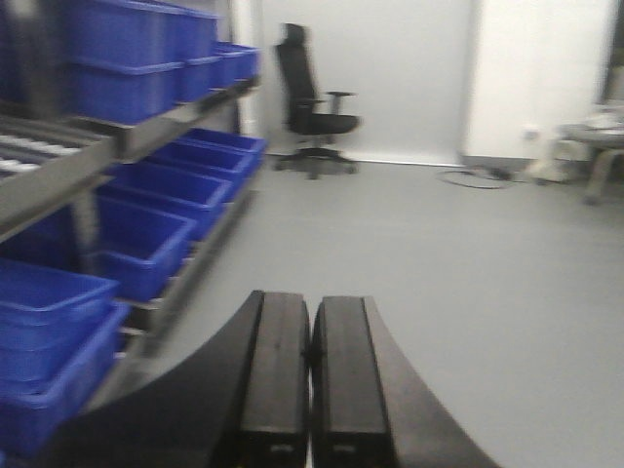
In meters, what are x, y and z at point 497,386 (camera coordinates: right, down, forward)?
(0.611, 0.534, 1.505)

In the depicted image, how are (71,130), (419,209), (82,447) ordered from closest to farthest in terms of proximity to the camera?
(82,447), (71,130), (419,209)

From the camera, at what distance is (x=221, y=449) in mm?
69

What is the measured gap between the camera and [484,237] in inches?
102.77

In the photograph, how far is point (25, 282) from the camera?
1107 mm

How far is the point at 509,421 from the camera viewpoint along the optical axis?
137.0cm

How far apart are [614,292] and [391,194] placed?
4.648 ft

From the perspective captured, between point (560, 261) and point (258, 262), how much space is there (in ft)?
4.772

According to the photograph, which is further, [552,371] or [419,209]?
[419,209]

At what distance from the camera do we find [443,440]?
0.071 meters

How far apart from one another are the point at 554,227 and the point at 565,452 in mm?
1770

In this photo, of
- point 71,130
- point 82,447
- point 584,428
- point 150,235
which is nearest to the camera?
point 82,447

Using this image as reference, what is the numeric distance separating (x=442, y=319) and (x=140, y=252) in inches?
45.06

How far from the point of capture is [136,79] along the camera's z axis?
1.120 meters

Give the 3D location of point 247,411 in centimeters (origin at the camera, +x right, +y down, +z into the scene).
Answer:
(-0.9, 3.3, 8.2)

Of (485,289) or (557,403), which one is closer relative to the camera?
(557,403)

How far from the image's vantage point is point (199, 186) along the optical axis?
2219mm

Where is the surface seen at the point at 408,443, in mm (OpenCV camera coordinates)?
(16, 33, 70)

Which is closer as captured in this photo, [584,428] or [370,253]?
[584,428]

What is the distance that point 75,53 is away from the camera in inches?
42.21

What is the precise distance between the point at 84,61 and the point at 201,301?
1098 mm

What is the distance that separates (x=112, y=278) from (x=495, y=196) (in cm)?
262.9

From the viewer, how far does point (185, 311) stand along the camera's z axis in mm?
1876
